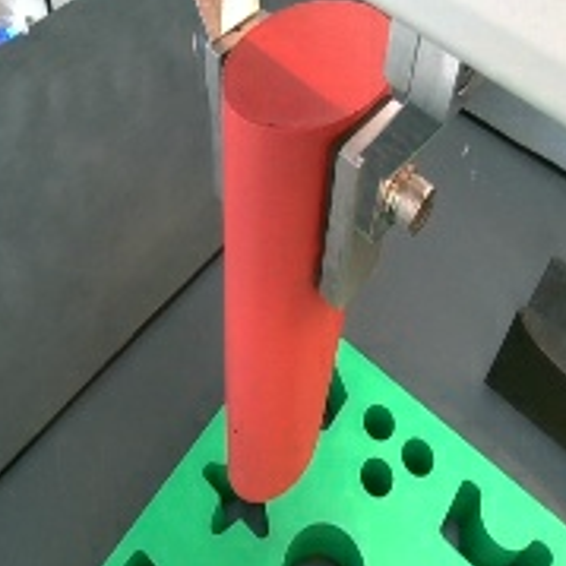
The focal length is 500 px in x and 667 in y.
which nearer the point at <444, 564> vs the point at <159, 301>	The point at <444, 564>
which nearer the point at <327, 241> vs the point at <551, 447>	The point at <327, 241>
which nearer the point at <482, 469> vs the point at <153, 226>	The point at <482, 469>
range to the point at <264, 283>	5.7 inches
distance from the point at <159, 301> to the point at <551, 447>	13.5 inches
